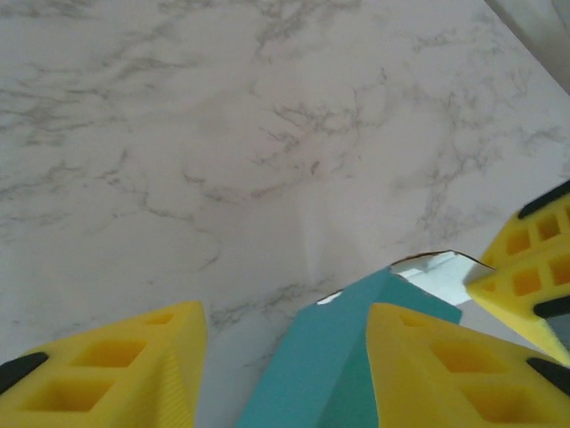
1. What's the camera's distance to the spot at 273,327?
24.0 cm
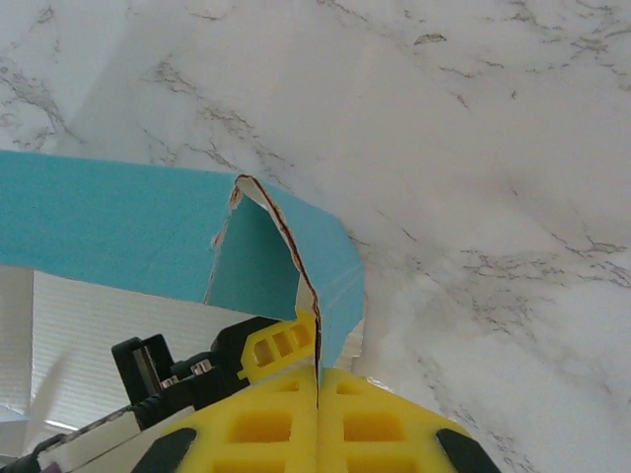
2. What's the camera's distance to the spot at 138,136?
22.6 cm
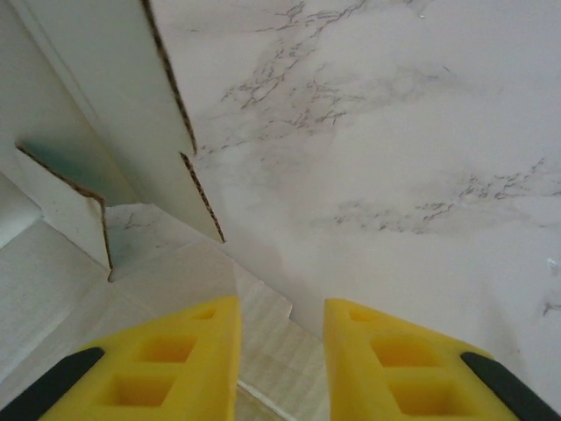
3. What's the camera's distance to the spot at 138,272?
9.8 cm
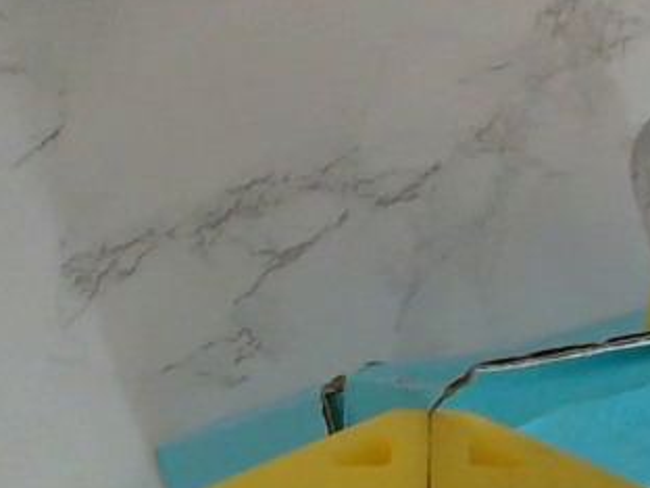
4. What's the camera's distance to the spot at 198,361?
23.7 cm
